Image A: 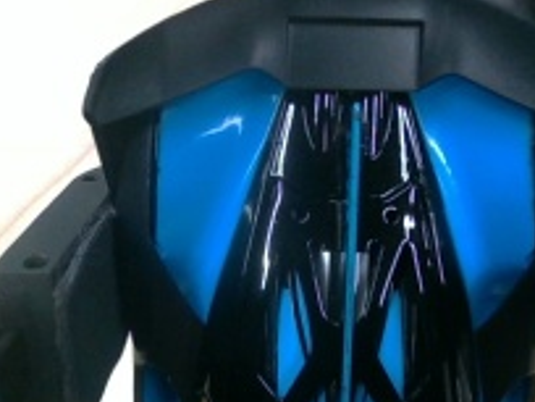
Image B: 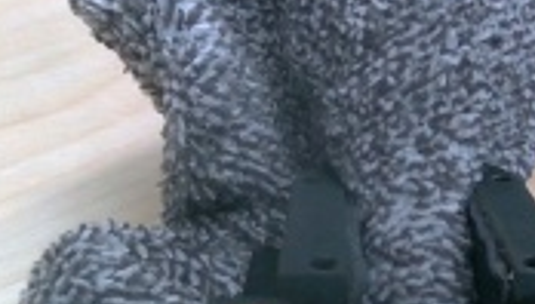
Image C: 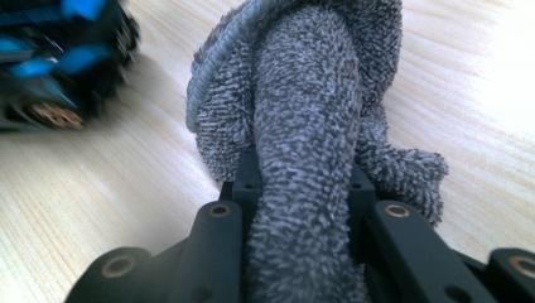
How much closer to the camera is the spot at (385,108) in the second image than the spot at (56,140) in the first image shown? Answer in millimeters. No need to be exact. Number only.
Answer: 156
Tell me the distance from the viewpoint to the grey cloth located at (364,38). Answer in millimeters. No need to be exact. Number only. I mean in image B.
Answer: 80
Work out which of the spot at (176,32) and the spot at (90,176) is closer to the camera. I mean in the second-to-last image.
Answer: spot at (176,32)
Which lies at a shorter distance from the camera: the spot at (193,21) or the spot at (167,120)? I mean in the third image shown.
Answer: spot at (167,120)
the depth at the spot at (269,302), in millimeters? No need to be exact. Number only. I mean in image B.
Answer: 64
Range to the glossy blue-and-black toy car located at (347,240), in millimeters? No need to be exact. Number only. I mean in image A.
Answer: 78
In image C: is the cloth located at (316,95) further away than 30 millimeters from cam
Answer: Yes.
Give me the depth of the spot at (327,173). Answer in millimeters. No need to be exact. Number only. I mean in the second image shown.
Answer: 84
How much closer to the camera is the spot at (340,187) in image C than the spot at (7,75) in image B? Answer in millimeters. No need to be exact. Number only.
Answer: 94
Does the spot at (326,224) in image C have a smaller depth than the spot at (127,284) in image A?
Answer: Yes.
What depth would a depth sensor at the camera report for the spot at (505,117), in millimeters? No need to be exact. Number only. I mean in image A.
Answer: 75
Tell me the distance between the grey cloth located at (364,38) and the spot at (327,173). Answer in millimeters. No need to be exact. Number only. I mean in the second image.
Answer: 17
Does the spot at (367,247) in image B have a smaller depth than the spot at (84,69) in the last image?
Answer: Yes.
